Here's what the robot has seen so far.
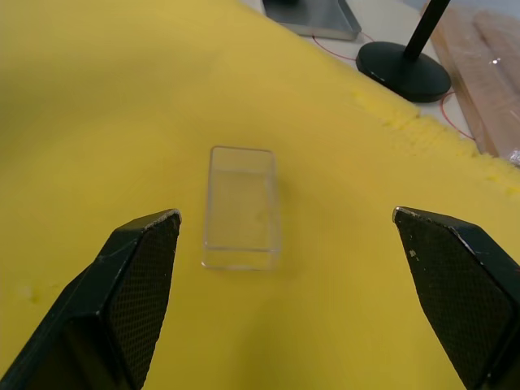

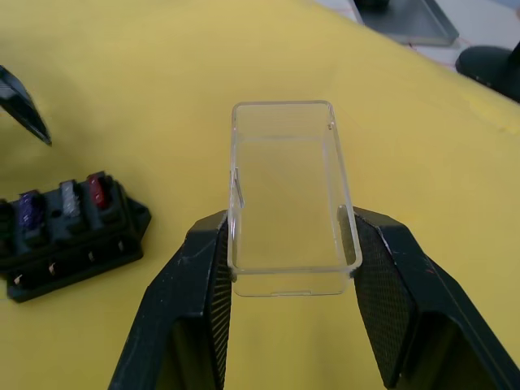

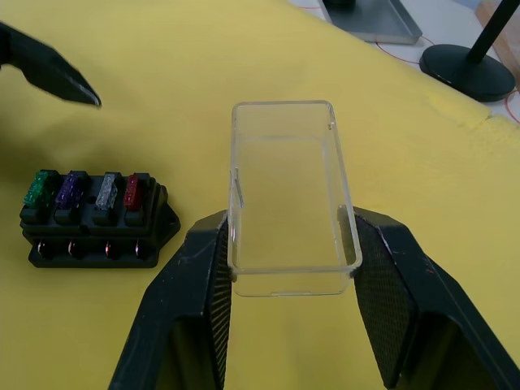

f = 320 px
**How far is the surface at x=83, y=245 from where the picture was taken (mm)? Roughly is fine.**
157

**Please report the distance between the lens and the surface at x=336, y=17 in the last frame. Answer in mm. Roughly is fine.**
411

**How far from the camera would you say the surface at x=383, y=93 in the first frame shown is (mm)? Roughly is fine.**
267

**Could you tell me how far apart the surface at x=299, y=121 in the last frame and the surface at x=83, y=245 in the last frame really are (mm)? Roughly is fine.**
122

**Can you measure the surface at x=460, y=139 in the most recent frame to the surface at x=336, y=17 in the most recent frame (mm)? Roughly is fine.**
253

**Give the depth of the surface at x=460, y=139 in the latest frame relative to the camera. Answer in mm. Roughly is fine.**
252

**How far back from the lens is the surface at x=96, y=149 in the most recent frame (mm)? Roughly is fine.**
210

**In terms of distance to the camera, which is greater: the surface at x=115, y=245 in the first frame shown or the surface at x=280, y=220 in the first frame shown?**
surface at x=280, y=220 in the first frame shown

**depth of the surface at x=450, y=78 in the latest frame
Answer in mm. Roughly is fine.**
328

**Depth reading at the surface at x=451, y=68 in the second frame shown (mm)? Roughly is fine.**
341

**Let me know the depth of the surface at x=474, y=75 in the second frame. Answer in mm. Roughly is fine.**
321

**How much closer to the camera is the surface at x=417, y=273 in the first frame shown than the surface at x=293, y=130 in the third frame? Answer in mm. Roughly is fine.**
32

